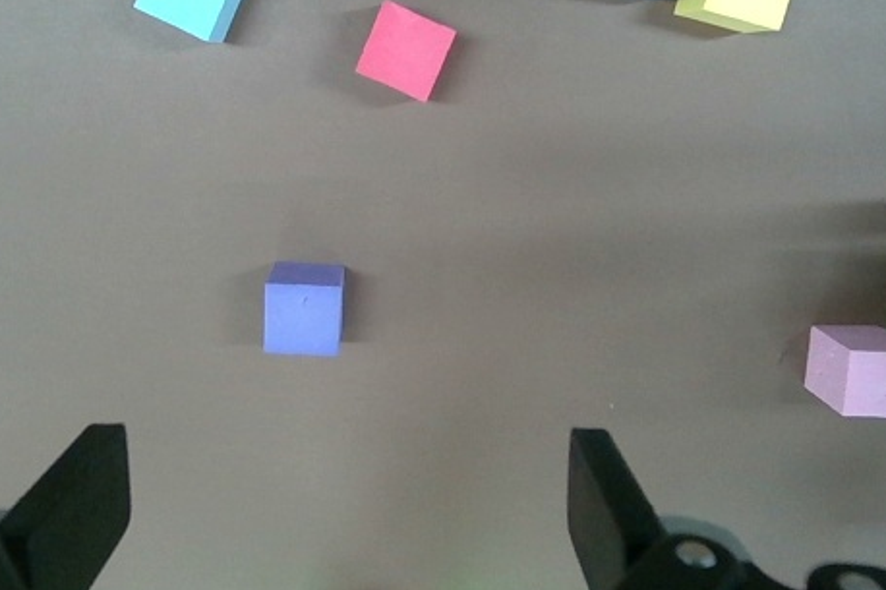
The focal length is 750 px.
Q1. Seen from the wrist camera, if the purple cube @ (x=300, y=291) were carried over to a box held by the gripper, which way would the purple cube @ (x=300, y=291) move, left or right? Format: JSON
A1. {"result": "right"}

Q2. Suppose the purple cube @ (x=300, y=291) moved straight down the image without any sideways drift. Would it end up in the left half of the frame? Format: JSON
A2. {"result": "yes"}

